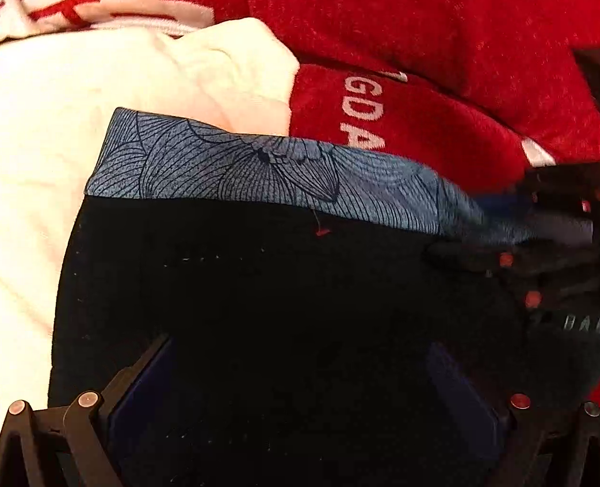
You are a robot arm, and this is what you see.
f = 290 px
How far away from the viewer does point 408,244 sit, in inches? 5.9 inches
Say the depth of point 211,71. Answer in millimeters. 174 millimeters
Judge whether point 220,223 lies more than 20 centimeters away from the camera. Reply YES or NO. NO
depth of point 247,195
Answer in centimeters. 14.6 centimeters
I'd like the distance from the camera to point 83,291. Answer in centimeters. 11.8 centimeters
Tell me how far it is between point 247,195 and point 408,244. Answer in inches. 3.4 inches
